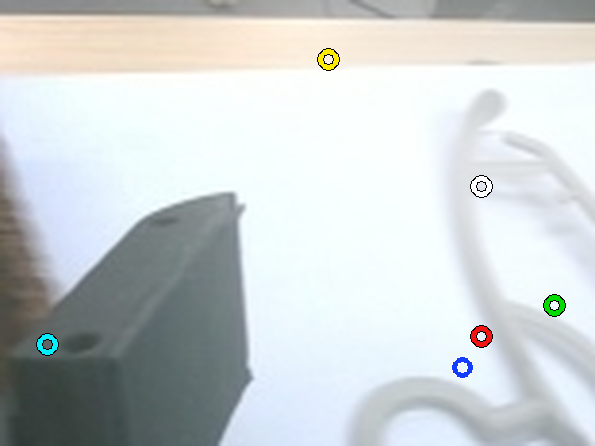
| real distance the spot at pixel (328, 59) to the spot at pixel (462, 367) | 0.295m. |
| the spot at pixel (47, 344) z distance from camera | 0.073m. |
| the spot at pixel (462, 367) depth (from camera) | 0.376m. |
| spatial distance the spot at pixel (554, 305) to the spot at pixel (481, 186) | 0.097m. |
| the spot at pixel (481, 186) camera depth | 0.489m. |
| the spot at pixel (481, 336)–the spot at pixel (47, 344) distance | 0.340m. |
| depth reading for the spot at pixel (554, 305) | 0.421m. |
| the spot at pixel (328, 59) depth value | 0.601m. |
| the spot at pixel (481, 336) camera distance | 0.392m. |
